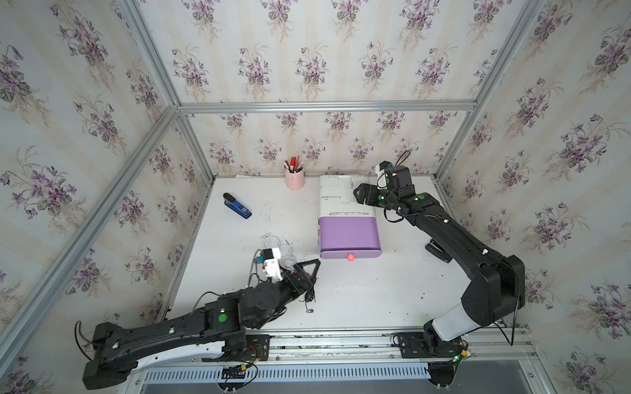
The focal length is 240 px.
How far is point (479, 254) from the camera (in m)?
0.466
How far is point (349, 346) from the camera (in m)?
0.762
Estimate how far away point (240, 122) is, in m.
1.044
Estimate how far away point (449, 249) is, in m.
0.519
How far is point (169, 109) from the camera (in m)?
0.913
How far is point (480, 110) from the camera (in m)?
0.971
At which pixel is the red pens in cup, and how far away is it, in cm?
(292, 165), 113.1 cm
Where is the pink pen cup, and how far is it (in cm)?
(295, 180), 111.6 cm
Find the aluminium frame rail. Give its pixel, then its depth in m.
(184, 108), 0.949 m
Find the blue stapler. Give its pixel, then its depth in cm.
(230, 202), 107.1 cm
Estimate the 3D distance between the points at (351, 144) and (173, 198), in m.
0.808
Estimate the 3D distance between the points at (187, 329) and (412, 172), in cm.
116.8
